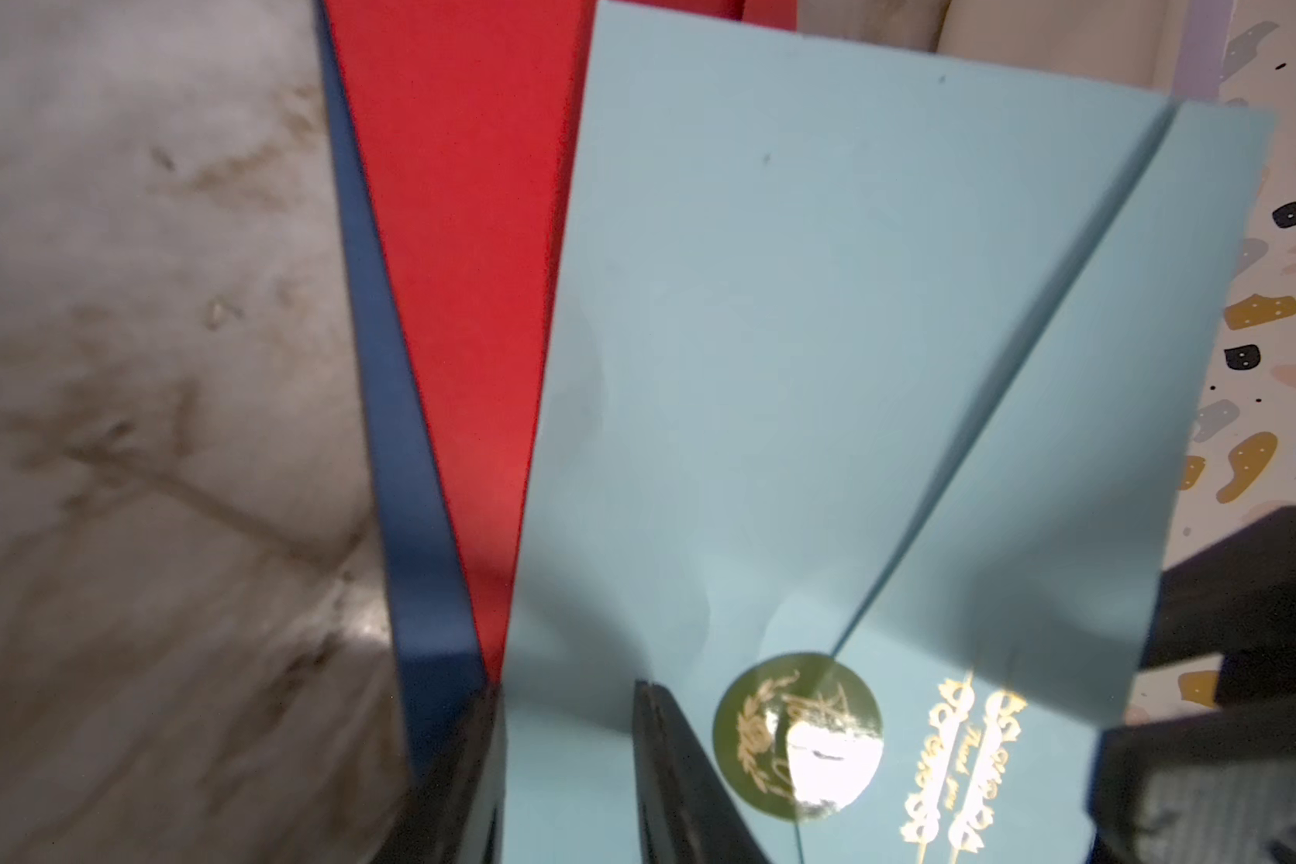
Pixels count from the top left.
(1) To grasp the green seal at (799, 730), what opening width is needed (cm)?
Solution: 3.1 centimeters
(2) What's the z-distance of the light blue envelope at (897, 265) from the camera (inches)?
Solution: 3.4 inches
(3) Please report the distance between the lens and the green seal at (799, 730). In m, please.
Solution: 0.094 meters
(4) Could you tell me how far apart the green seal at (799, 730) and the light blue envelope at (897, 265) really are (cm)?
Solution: 7.8 centimeters
